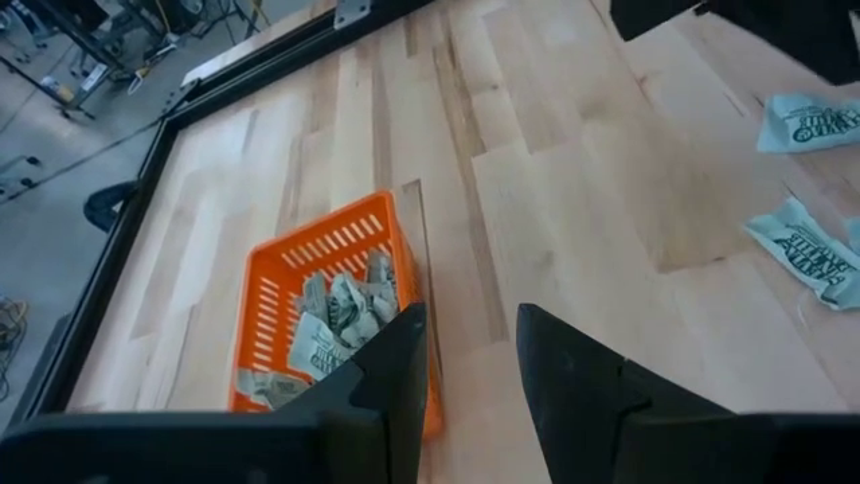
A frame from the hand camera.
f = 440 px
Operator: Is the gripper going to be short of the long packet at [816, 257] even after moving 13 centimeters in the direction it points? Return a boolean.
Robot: false
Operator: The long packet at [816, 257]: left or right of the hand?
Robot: right
